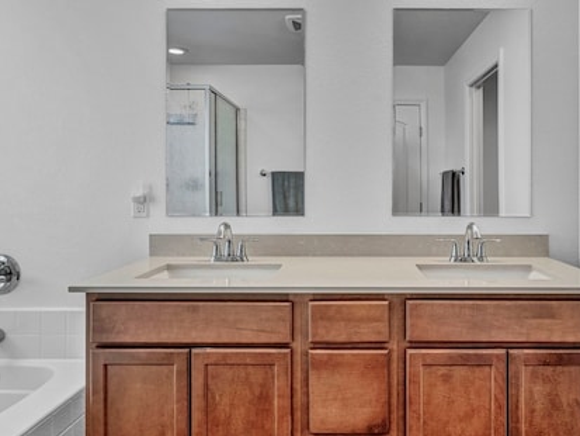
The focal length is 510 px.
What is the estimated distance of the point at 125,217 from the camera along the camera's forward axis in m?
2.26

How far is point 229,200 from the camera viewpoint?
221 centimetres

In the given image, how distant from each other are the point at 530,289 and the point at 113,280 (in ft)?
4.23

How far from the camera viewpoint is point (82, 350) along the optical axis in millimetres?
2271

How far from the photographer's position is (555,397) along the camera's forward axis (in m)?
1.46

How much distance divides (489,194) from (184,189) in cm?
129

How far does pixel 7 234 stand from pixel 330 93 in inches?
58.6

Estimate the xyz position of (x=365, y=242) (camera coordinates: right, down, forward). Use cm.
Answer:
(32, 10, 213)

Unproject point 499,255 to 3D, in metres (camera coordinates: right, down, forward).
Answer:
(0.88, 0.16, 2.07)

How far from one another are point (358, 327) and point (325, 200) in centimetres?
74

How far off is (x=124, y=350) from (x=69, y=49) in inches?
52.7

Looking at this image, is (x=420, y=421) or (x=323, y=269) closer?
(x=420, y=421)

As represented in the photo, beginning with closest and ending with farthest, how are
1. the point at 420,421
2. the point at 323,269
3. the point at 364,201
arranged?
the point at 420,421 → the point at 323,269 → the point at 364,201

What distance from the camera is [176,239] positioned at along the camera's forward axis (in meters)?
2.22

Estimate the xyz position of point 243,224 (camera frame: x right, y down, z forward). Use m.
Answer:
(-0.19, 0.02, 2.20)

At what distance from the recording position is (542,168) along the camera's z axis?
205cm

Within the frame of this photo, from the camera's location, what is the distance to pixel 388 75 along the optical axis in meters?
2.09

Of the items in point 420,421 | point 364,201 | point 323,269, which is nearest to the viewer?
point 420,421

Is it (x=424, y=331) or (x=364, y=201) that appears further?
(x=364, y=201)

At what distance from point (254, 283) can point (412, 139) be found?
95 cm

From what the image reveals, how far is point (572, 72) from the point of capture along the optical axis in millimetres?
2017

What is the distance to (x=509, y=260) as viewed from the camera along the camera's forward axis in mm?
2000

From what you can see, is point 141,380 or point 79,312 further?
point 79,312
